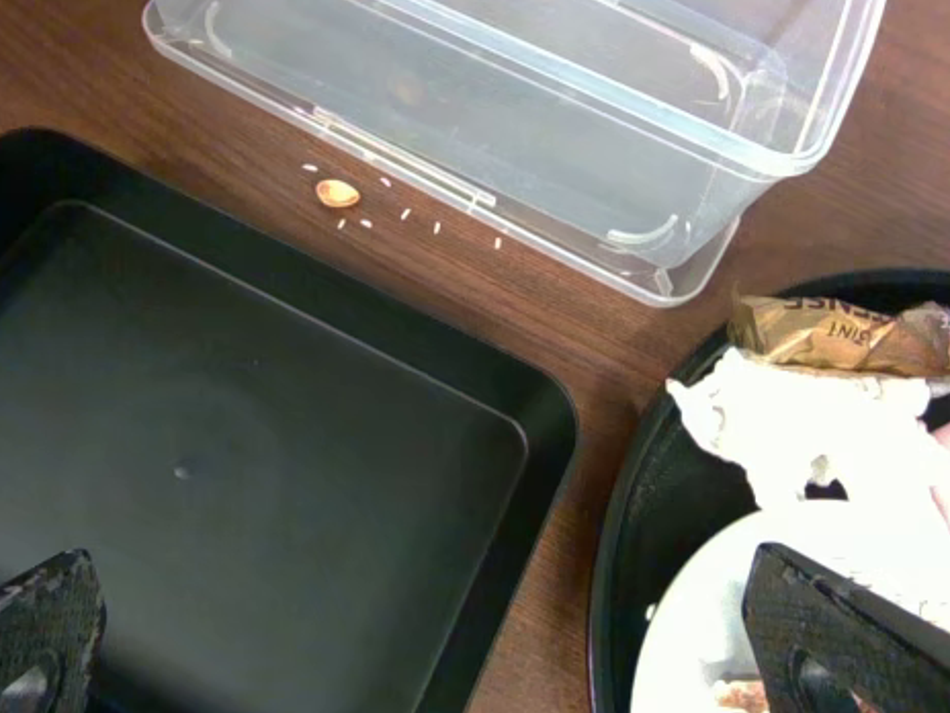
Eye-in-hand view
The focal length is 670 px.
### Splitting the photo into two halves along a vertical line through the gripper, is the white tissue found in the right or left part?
right

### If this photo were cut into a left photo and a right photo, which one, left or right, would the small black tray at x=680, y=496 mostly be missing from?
left

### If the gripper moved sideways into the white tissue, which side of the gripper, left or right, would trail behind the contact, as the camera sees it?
left

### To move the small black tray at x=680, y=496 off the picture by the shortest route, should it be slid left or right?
right

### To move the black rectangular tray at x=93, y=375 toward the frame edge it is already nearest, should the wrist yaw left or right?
right

